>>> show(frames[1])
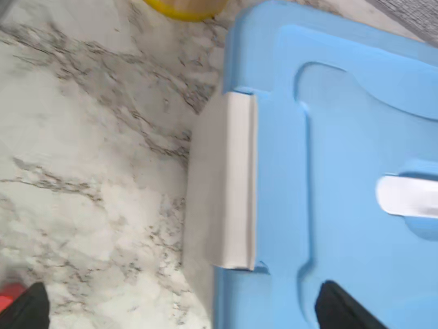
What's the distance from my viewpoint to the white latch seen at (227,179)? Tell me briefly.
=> Somewhere near 6.2 in.
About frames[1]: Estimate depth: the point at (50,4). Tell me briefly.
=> It's roughly 11.4 in from the lens.
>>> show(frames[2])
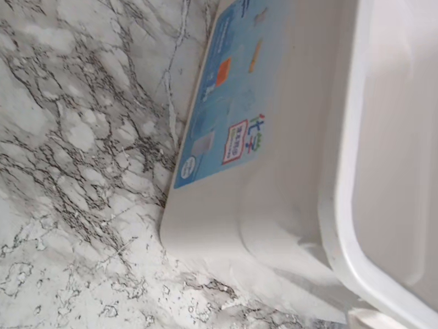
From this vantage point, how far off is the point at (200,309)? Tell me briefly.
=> Somewhere near 13.0 in.
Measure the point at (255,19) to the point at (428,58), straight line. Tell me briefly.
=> It's about 8.7 in.
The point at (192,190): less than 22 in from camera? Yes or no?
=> Yes.
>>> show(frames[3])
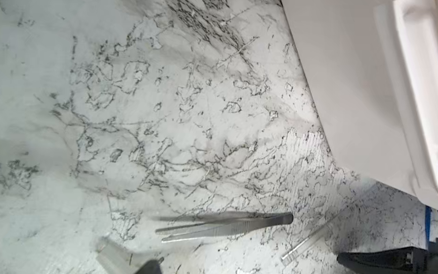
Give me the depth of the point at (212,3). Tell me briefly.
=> That's 9.8 in.
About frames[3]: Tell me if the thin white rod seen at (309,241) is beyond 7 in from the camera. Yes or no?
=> Yes.
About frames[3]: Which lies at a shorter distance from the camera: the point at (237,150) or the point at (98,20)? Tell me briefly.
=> The point at (98,20) is closer.
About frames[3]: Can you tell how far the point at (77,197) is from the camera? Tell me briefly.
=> Roughly 9.2 in.
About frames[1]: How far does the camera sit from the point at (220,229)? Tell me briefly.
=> Estimated at 6.1 in.
